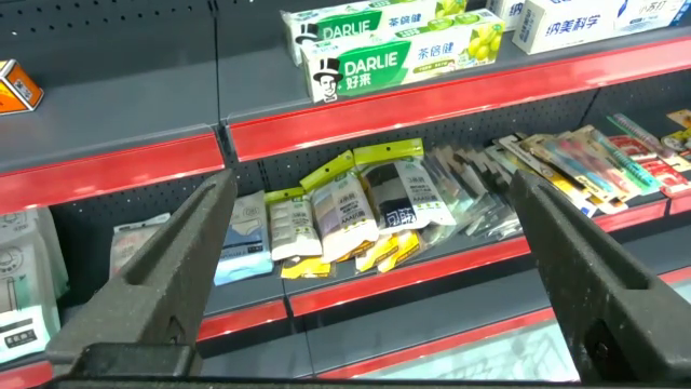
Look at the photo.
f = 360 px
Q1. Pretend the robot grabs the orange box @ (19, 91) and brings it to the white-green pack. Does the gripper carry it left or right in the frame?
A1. Right

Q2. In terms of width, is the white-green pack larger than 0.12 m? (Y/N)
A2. N

